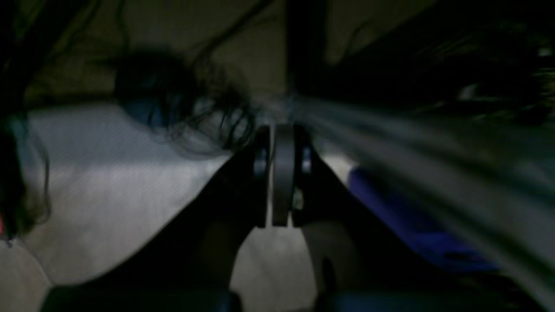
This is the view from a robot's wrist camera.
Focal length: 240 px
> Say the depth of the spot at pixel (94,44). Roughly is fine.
0.31 m
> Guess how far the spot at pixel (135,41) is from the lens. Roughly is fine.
0.31 m
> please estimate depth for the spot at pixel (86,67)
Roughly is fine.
0.31 m
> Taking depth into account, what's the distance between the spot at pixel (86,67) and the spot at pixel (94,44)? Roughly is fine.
0.03 m
